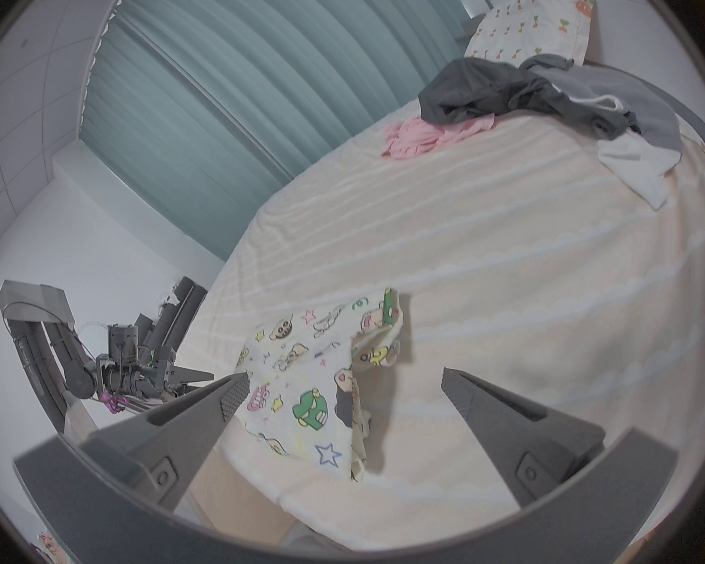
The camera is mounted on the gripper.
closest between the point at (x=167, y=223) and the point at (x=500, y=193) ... the point at (x=500, y=193)
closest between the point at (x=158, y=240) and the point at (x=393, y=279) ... the point at (x=393, y=279)
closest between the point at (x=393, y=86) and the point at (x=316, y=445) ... the point at (x=316, y=445)
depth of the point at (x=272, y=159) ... 140.5 centimetres
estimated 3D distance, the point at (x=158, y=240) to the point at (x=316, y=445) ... 284.4 centimetres
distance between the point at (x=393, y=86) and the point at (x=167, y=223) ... 276.2 centimetres
